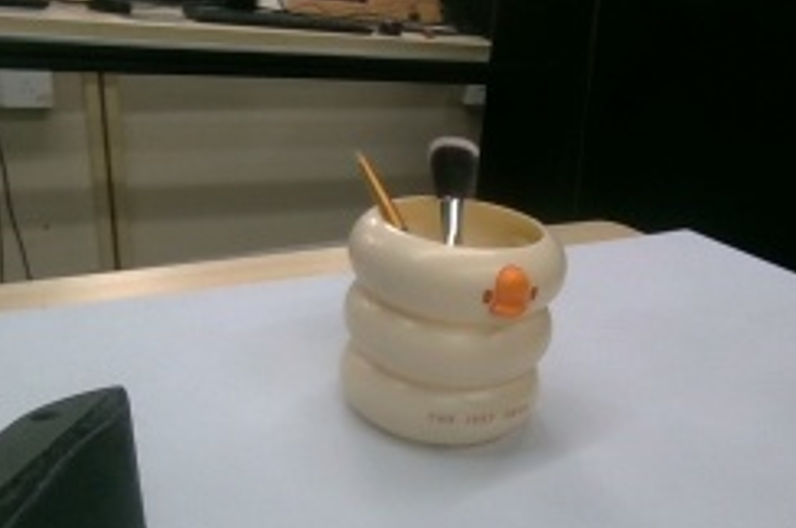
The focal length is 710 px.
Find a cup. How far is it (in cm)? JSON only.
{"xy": [445, 308], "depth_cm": 29.7}
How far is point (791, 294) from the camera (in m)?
0.584
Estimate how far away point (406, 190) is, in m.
1.895
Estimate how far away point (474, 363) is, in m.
0.309
